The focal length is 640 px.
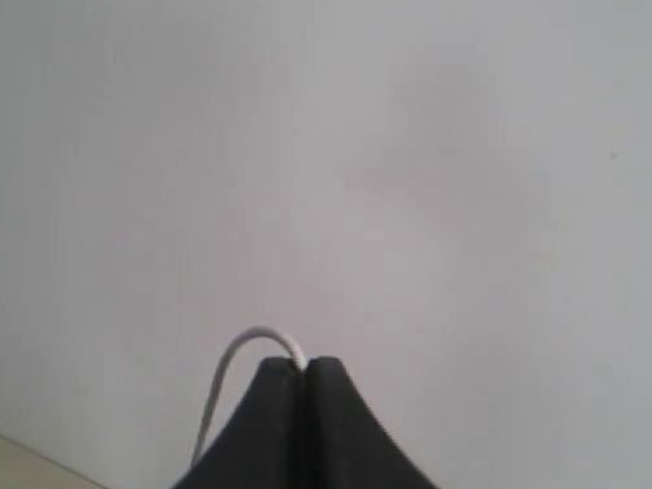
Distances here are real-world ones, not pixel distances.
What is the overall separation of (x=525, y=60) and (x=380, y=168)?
0.143m

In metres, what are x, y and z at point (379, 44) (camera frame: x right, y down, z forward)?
(0.043, -0.163, 0.521)

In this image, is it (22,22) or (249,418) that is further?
(22,22)

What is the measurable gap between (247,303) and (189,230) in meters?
0.100

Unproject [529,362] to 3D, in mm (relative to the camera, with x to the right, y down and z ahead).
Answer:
(167, 97, 542)

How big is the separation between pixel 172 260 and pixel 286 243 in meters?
0.155

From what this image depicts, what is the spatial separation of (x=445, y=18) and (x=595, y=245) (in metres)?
0.204

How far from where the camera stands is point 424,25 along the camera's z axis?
0.500m

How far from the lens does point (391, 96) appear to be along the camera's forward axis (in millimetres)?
530

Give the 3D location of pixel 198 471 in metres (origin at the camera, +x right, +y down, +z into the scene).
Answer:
(-0.016, 0.028, 0.079)

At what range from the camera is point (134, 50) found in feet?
2.098

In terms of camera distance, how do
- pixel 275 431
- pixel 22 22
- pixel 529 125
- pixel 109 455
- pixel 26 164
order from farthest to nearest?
pixel 109 455 → pixel 26 164 → pixel 22 22 → pixel 529 125 → pixel 275 431

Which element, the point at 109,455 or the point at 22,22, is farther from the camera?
the point at 109,455

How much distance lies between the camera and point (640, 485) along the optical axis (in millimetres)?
529

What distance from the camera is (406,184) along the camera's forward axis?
1.787ft

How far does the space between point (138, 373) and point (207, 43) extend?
41.2cm

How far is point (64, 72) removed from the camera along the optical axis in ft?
2.280

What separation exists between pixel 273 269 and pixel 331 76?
7.89 inches

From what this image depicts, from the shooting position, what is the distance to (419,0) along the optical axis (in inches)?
19.56

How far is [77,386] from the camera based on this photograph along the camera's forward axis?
0.852 meters

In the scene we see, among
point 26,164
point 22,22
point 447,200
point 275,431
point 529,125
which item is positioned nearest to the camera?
point 275,431

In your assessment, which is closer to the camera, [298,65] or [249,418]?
[249,418]

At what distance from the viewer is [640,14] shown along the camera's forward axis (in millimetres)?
435
